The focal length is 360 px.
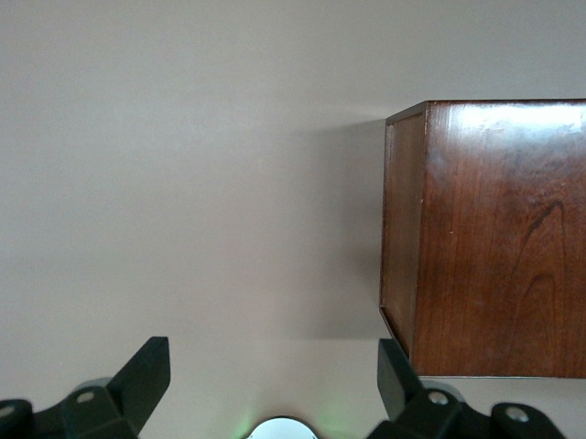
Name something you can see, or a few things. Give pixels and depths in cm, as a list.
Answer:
- box (494, 238): 41.9 cm

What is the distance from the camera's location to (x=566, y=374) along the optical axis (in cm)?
44.8

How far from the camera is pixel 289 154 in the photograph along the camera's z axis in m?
0.618

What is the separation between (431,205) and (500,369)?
236 mm

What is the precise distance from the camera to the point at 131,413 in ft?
0.396

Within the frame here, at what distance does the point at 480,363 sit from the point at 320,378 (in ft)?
1.109

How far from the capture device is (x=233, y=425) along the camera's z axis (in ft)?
2.384

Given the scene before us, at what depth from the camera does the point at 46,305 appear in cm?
68.7

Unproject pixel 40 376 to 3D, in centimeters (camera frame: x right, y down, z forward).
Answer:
(-51.9, 31.2, 71.6)

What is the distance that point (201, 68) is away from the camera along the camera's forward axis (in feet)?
1.953

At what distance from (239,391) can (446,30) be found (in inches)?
29.86

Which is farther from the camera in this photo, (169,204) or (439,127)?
(169,204)

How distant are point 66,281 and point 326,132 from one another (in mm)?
565

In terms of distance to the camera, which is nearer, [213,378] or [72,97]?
[72,97]

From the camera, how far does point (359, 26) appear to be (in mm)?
575

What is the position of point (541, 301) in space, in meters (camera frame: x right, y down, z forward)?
(0.301, 0.096, 0.431)

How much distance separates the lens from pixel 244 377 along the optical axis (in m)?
0.704

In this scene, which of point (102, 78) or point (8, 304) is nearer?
point (102, 78)
